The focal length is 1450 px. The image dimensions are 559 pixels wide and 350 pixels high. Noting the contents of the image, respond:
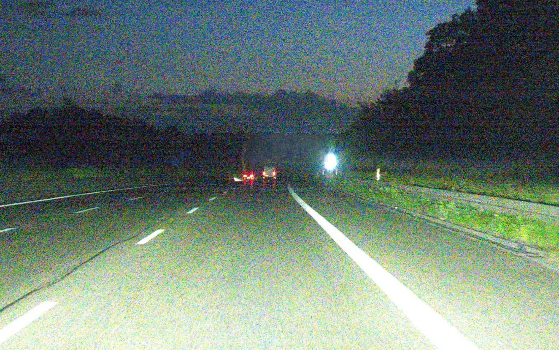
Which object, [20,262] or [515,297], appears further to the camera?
[20,262]

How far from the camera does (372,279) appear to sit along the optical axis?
752 inches

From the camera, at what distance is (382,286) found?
18040 millimetres

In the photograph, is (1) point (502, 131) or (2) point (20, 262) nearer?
(2) point (20, 262)

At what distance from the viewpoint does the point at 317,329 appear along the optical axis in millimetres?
13516

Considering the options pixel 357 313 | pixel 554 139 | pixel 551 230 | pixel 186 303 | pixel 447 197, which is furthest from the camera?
pixel 447 197

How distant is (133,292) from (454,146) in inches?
1881

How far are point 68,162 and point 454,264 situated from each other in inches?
2282

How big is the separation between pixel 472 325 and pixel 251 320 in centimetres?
216

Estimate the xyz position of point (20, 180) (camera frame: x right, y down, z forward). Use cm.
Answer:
(-1089, 22, 6058)

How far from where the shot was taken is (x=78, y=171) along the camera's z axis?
79142 mm

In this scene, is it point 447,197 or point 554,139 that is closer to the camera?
point 554,139

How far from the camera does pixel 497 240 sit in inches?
1119

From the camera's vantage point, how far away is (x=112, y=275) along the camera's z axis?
19.3 metres

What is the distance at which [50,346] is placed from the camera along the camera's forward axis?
40.0ft

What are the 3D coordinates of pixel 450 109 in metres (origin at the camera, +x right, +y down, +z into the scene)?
(7.64, -2.91, 64.61)

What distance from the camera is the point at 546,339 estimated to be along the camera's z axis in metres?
12.8

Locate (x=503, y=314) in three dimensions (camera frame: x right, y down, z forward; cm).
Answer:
(231, 142, 1486)

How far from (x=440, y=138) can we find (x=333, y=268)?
4828cm

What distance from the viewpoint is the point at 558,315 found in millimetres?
14804

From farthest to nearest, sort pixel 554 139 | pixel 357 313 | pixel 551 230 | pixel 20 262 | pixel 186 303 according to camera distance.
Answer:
pixel 554 139, pixel 551 230, pixel 20 262, pixel 186 303, pixel 357 313

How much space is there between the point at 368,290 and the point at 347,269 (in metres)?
3.06

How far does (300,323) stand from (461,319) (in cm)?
161
